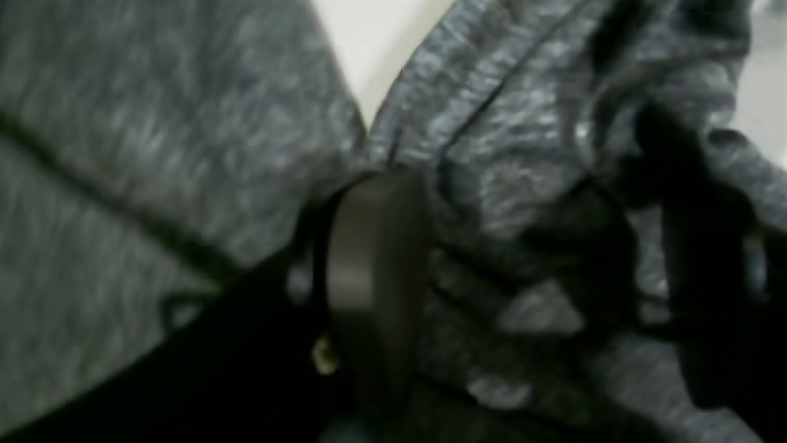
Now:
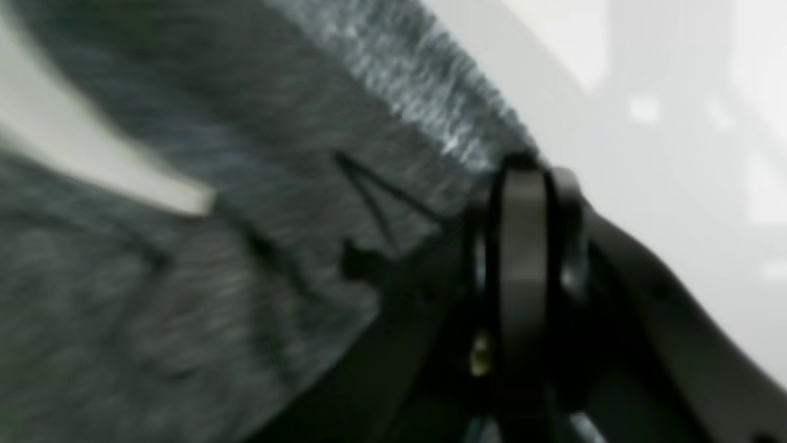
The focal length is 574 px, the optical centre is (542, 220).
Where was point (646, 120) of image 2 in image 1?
out of view
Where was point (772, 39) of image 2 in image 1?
out of view
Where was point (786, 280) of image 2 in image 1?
out of view
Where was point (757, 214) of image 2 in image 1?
out of view
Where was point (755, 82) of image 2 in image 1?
out of view
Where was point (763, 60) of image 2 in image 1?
out of view
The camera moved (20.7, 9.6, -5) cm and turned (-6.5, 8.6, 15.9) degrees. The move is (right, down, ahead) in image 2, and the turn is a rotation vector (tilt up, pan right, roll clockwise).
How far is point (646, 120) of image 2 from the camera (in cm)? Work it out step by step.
Match in image 1: out of view, so can't triangulate
Estimated depth ≈ 20.1 cm
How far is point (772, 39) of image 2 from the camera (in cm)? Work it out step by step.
Match in image 1: out of view, so can't triangulate
Estimated depth ≈ 20.0 cm
